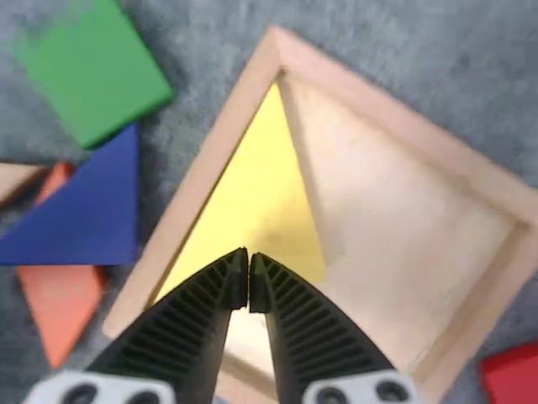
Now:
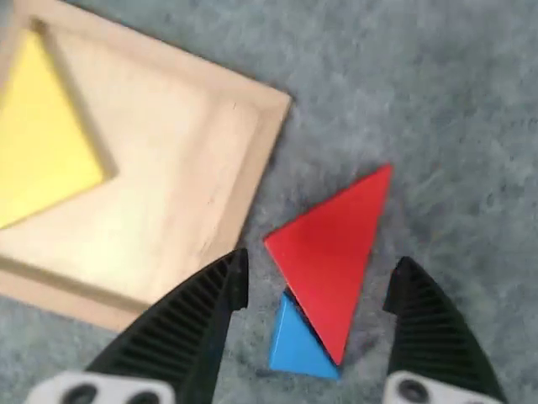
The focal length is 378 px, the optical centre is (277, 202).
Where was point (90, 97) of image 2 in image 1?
[319, 165]
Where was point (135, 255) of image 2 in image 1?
hidden
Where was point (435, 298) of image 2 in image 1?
on the gripper
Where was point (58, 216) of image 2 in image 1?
hidden
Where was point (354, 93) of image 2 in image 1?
out of view
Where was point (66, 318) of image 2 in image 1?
out of view
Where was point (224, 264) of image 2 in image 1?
on the gripper
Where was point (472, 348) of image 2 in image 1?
on the gripper
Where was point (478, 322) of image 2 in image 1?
out of view
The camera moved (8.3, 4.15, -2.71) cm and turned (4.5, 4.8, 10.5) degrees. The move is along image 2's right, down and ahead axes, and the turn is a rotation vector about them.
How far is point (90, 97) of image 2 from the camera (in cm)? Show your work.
Same point in image 1: (319, 165)
Lens distortion: small
Without the rotation = (319, 165) rotated by (-4.5, -4.8, -10.5) degrees = (283, 191)
Disparity in x = 283 - 90 = 193 px
Pixels from centre = 283 - 277 = 6 px
Depth = (focal length × move right - pixels from centre × move ahead) / disparity = (378 × 8.3 - 6 × (-2.71)) / 193 = (3137.4 - (-16.26)) / 193 = 3153.66 / 193 = 16.3 cm
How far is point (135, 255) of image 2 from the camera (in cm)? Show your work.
Same point in image 1: hidden, so can't triangulate
Depth by eye ≈ 16.9 cm
